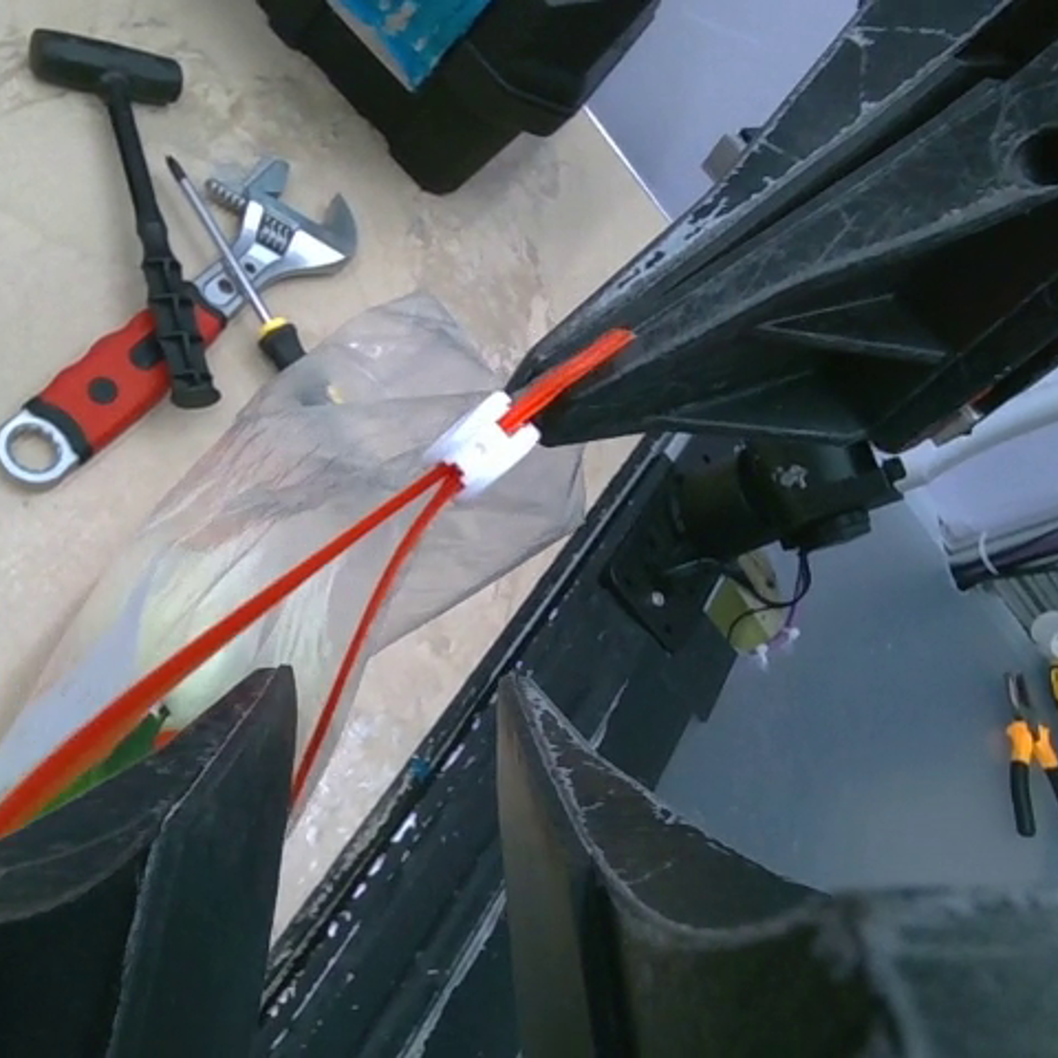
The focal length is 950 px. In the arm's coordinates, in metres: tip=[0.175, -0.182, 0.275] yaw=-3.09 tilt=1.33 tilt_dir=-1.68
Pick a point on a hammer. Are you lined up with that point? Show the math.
Hammer: pixel (82, 65)
Spot straight below the gripper: (24, 855)
Gap right in the image ≈ -0.043 m, after correcting for the viewing angle (in raw pixels, the point is right of the landing spot)
Gap up in the image ≈ 0.361 m
Image right, in the arm's axes = (cos(yaw), sin(yaw)) = (cos(-3.09), sin(-3.09)) = (-0.999, -0.052)
Image up, in the arm's axes = (-sin(yaw), cos(yaw)) = (0.052, -0.999)
Move = gap right × image right + gap up × image up = -0.043 × (-0.999, -0.052) + 0.361 × (0.052, -0.999) = (0.062, -0.358) m
New position = tip + move = (0.175, -0.182) + (0.062, -0.358) = (0.237, -0.540) m
Distance to move = √(0.062² + (-0.358)²) = 0.363 m
Lined up (within 0.02 m)? 0.363 ≥ 0.02, so no
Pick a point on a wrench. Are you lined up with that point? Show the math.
Wrench: pixel (102, 395)
Spot straight below the gripper: (24, 855)
Gap right in the image ≈ -0.004 m
Gap up in the image ≈ 0.192 m
Image right, in the arm's axes = (cos(yaw), sin(yaw)) = (cos(-3.09), sin(-3.09)) = (-0.999, -0.052)
Image up, in the arm's axes = (-sin(yaw), cos(yaw)) = (0.052, -0.999)
Move = gap right × image right + gap up × image up = -0.004 × (-0.999, -0.052) + 0.192 × (0.052, -0.999) = (0.014, -0.192) m
New position = tip + move = (0.175, -0.182) + (0.014, -0.192) = (0.189, -0.374) m
Distance to move = √(0.014² + (-0.192)²) = 0.193 m
Lined up (within 0.02 m)? 0.193 ≥ 0.02, so no
